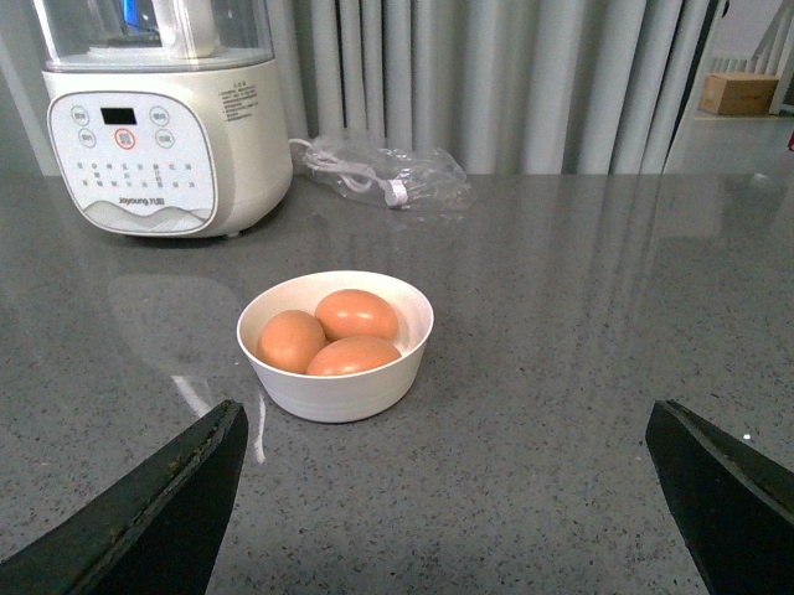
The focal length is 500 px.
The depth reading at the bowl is 0.26 meters.
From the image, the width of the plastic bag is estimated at 0.07 meters.
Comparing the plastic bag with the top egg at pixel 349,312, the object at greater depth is the plastic bag.
